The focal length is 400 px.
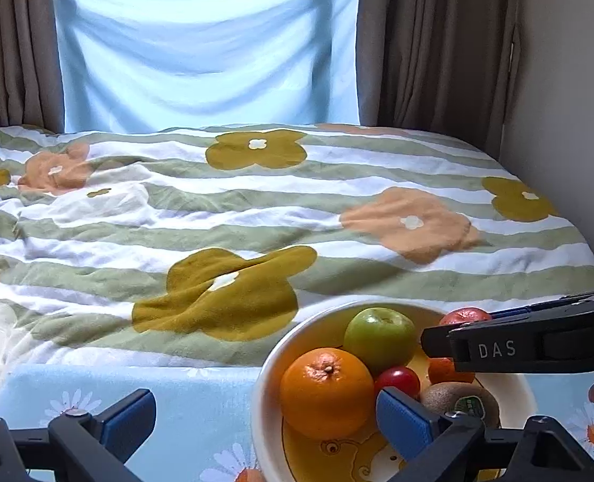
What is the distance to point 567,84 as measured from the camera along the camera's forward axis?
930 mm

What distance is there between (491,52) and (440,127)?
363 mm

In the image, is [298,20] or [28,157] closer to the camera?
[28,157]

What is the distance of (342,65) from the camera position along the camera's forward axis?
1414mm

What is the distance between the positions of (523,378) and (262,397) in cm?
19.2

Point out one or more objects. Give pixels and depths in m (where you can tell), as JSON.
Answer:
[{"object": "cream bowl", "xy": [267, 403], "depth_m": 0.231}, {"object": "green apple", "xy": [378, 340], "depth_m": 0.255}, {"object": "kiwi", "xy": [458, 403]}, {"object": "daisy-print cloth", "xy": [187, 414], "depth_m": 0.254}, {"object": "cherry tomato", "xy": [398, 381]}]

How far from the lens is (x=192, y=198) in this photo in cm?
85.0

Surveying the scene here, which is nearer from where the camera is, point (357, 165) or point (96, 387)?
point (96, 387)

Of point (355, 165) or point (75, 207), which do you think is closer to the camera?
point (75, 207)

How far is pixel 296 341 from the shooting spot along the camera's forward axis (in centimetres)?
27.3

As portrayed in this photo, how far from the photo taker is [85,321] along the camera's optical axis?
54.6cm

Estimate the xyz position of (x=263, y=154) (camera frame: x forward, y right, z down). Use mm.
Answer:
(1008, -84, -224)

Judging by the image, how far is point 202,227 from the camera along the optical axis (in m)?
0.776

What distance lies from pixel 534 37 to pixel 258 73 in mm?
999

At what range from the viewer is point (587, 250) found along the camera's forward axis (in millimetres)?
704

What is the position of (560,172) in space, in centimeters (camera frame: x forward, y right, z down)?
(102.9, 82.2, -24.8)

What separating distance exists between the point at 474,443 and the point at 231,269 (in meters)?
0.597

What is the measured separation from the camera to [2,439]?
0.066 metres
